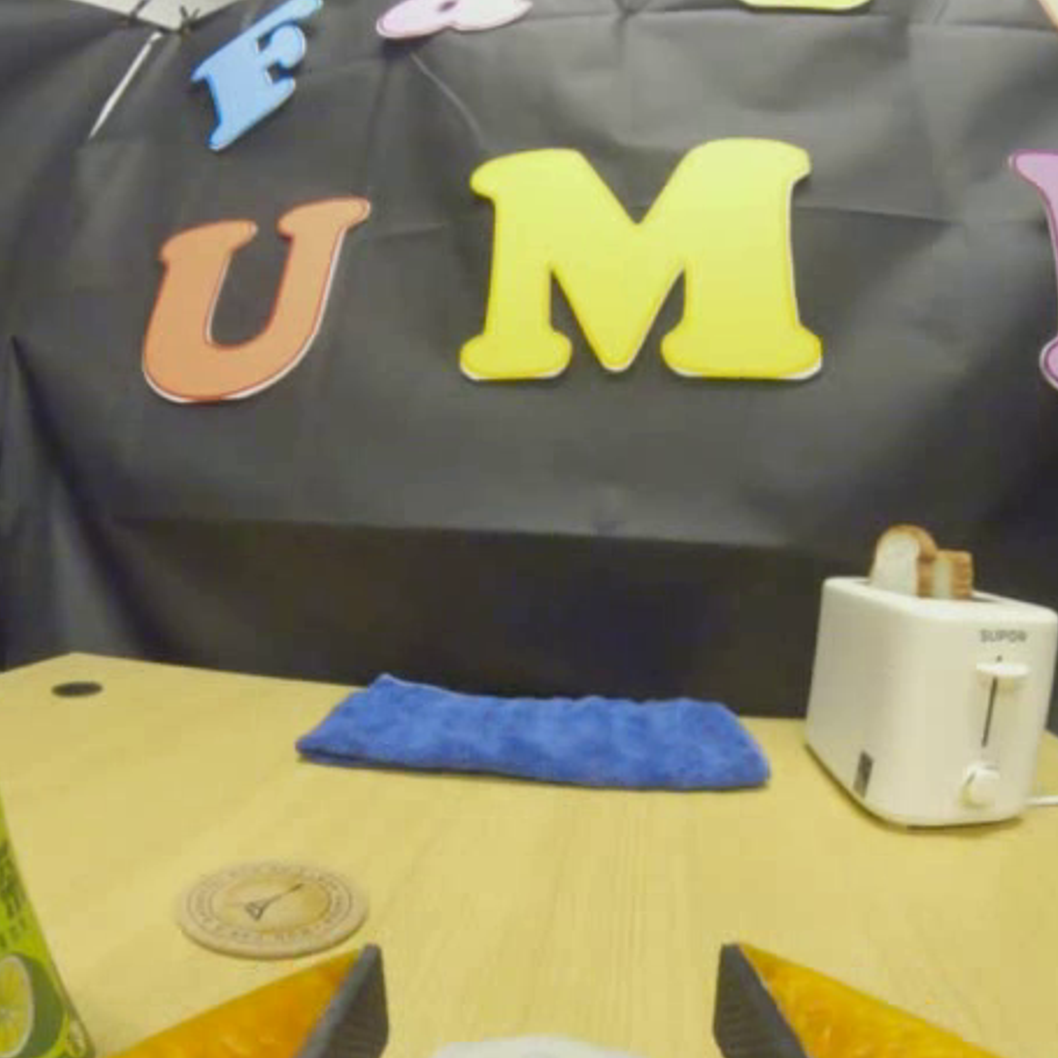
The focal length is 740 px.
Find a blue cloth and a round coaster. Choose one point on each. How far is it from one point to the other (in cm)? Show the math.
Blue cloth: at (601, 745), depth ≈ 56.5 cm
Round coaster: at (259, 908), depth ≈ 31.3 cm
Offset in the image plane ≈ 18.3 cm
Depth offset = 56.5 - 31.3 = 25.2 cm
Total distance = sqrt(offset in the image plane^2 + depth offset^2) = sqrt(18.3^2 + 25.2^2) = 31.1 cm
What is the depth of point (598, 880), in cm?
38.1
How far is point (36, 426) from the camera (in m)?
0.83
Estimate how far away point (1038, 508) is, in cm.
58.3
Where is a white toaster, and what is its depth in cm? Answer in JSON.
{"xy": [931, 663], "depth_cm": 42.5}
